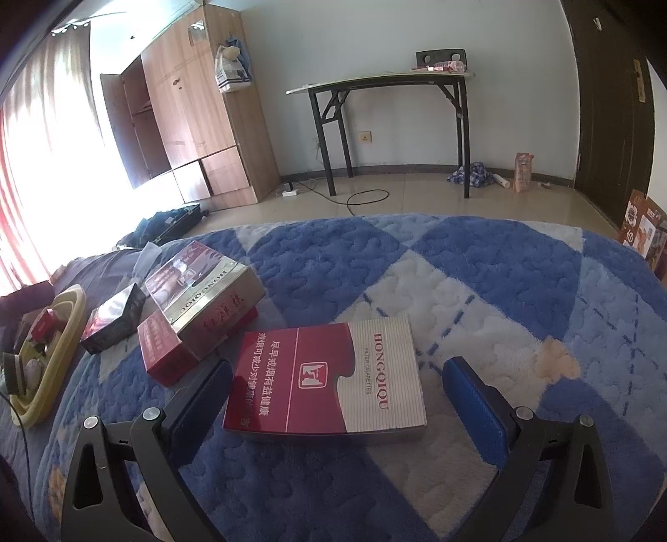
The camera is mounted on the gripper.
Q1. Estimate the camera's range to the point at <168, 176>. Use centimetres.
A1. 177.5 cm

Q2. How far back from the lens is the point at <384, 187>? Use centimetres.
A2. 174.5 cm

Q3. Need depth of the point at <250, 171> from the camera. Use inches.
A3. 69.5 in

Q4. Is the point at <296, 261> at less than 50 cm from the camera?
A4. yes

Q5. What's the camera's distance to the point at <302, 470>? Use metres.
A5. 0.110 m

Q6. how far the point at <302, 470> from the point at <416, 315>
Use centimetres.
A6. 12.3 cm

